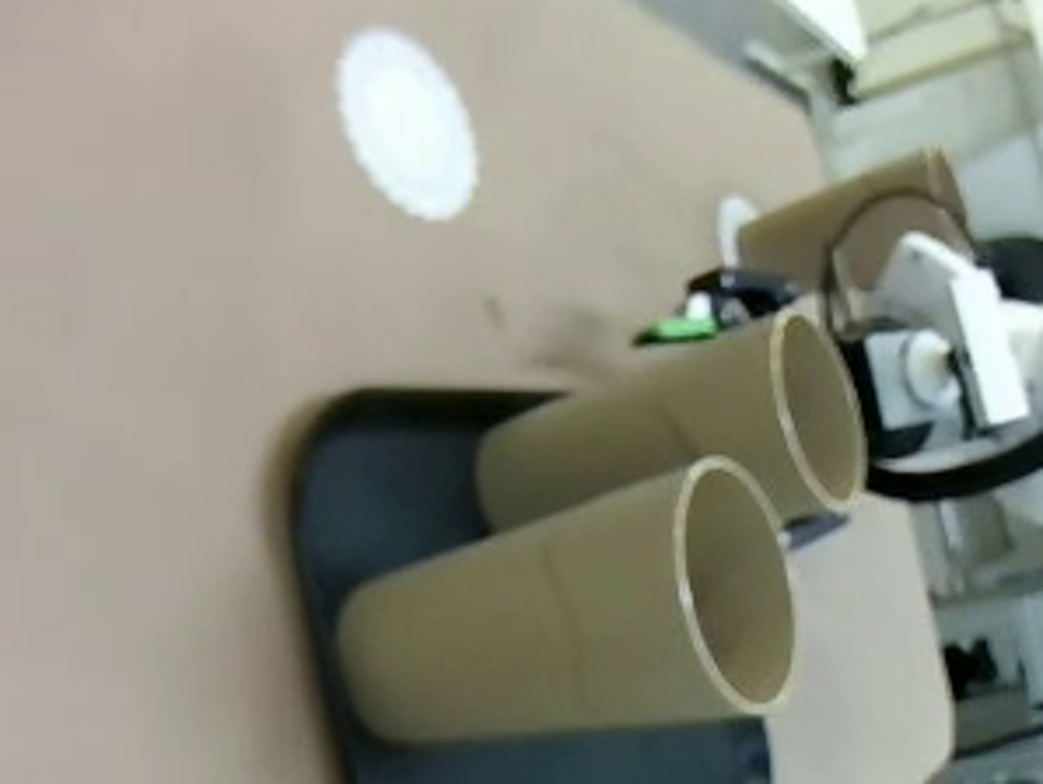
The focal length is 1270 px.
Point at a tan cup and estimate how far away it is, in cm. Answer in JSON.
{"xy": [635, 607], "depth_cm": 39.1}
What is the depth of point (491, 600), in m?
0.424
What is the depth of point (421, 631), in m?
0.442
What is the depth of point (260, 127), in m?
0.482
